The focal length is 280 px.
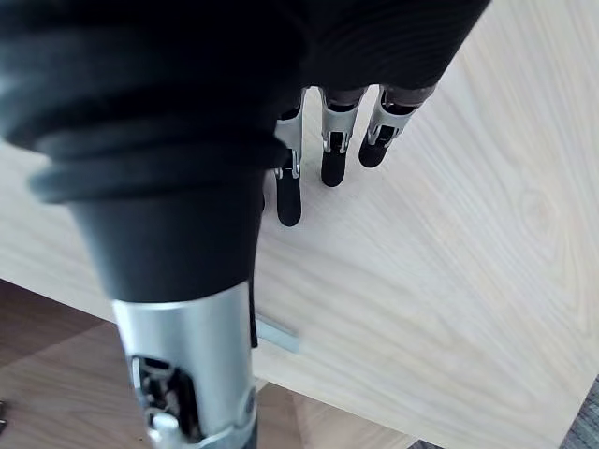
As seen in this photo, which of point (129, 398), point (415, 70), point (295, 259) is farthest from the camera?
point (129, 398)

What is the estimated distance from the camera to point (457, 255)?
0.27m

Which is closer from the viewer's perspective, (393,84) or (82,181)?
(82,181)

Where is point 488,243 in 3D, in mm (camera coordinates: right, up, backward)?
(195, -8, -279)

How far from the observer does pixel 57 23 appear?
0.04 metres

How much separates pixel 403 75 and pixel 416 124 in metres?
0.17

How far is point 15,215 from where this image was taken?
0.17 meters

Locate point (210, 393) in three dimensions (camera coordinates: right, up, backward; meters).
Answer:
(-0.018, -0.035, -0.063)

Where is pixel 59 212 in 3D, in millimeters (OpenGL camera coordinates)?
(-144, 14, -174)

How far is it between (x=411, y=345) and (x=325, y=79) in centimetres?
28.6

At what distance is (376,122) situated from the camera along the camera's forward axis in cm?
13.1

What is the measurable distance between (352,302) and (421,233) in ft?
0.29

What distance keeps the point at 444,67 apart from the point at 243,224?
69mm

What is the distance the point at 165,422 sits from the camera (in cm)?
6.4

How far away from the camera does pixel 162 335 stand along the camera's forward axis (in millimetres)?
61

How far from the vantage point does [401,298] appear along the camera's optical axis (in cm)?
26.9

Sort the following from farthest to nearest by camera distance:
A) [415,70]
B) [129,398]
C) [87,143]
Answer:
[129,398], [415,70], [87,143]

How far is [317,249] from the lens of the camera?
0.23 metres

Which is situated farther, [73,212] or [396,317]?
[396,317]

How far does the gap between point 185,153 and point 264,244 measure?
170mm

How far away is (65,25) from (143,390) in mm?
70

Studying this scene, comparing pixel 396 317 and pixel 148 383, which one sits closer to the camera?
pixel 148 383

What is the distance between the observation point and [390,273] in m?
0.26
